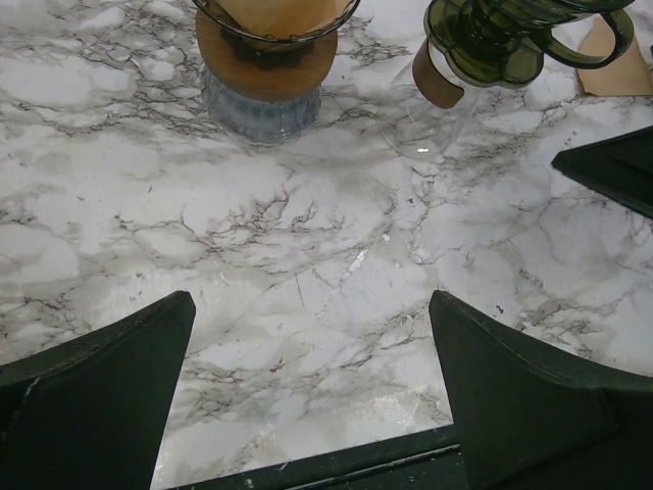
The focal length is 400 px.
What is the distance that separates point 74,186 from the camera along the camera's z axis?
33.7 centimetres

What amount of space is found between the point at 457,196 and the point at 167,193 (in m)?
0.28

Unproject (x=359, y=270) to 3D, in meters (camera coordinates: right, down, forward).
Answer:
(0.027, 0.018, 0.371)

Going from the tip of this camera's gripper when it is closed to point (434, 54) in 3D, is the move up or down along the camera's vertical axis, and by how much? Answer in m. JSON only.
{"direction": "up", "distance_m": 0.163}

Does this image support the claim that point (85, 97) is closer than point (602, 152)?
No

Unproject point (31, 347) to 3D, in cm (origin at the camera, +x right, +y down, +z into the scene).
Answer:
(-23.2, 7.6, 30.7)

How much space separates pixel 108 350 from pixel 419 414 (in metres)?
0.32

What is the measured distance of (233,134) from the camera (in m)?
0.36

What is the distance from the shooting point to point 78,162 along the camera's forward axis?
34.1cm

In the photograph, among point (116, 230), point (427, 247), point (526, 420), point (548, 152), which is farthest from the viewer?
point (548, 152)

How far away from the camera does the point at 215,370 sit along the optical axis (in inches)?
12.95

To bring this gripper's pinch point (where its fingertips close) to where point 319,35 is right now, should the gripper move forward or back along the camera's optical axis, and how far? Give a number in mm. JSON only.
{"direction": "forward", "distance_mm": 73}

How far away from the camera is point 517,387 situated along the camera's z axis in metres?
0.08

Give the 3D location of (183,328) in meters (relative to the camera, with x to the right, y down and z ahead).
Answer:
(-0.051, 0.027, 0.139)

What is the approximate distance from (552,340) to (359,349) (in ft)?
0.65

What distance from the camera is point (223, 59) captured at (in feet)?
0.89

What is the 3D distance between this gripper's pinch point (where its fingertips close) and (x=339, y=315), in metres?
0.21

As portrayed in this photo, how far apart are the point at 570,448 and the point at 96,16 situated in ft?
1.55

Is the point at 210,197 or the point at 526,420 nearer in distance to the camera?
the point at 526,420

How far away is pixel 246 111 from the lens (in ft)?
1.08

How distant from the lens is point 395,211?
39.0cm

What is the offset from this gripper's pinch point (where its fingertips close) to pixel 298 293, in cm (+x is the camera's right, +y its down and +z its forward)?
(-2.1, 2.0, 20.6)

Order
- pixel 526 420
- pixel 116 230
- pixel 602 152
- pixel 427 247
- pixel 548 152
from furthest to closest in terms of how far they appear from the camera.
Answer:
1. pixel 548 152
2. pixel 427 247
3. pixel 116 230
4. pixel 602 152
5. pixel 526 420

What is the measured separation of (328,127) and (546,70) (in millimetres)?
280

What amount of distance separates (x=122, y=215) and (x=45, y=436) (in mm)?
303

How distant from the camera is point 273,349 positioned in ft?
1.12

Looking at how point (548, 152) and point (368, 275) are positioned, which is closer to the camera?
point (368, 275)
